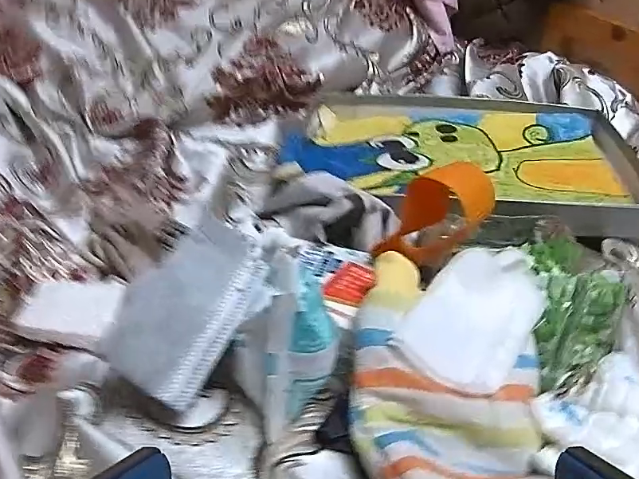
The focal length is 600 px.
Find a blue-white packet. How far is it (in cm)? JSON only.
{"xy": [308, 341], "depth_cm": 27.4}
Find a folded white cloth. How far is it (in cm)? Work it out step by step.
Position in the image: (476, 318)
Endpoints: (432, 281), (523, 350)
Apparent size = √((523 - 432)² + (350 - 281)²) = 114 px
Actual size ≈ 6.4 cm
Distance from the camera = focal length × actual size / apparent size = 600 × 6.4 / 114 = 33.7 cm
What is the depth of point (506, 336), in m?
0.320
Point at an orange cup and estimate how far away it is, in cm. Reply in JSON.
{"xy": [448, 210], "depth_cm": 37.8}
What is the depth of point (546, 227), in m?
0.454
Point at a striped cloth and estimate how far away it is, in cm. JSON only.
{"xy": [444, 438], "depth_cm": 28.8}
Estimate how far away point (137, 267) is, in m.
0.357
